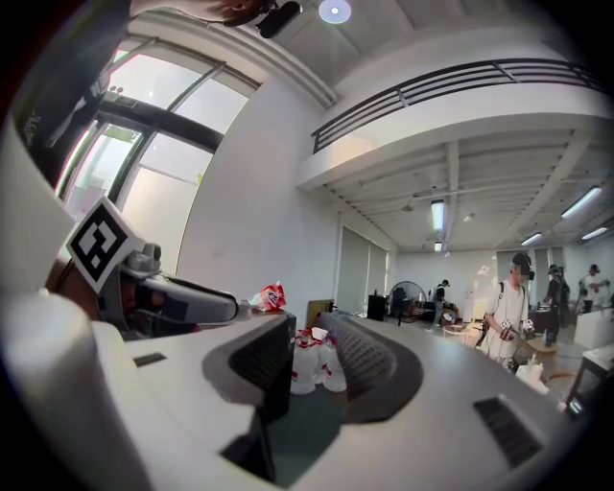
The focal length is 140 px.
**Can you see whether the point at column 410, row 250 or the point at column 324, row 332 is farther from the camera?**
The point at column 410, row 250, it's more distant.

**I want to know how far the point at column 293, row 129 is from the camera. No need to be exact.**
That's 2.1 meters.

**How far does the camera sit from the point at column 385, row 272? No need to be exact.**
5.1 meters from the camera.

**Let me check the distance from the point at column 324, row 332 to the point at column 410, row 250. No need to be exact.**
Close to 4.9 meters.

